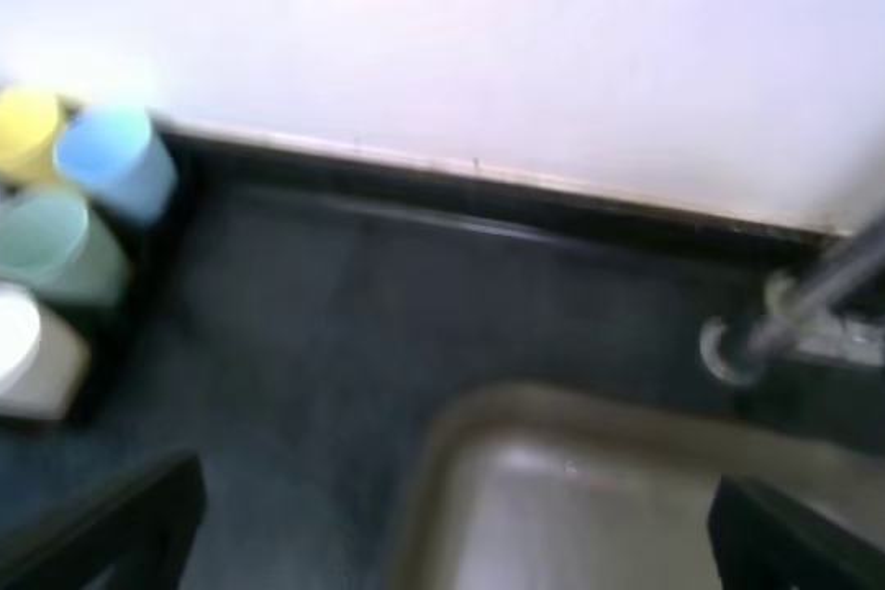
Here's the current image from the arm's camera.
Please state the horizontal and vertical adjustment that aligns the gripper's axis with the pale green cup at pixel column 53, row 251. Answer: Left by 31.5 centimeters; down by 8.4 centimeters
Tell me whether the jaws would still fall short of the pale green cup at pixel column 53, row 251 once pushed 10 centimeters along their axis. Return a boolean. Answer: True
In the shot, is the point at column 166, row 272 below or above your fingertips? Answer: Above
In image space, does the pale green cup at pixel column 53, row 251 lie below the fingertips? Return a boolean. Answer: False
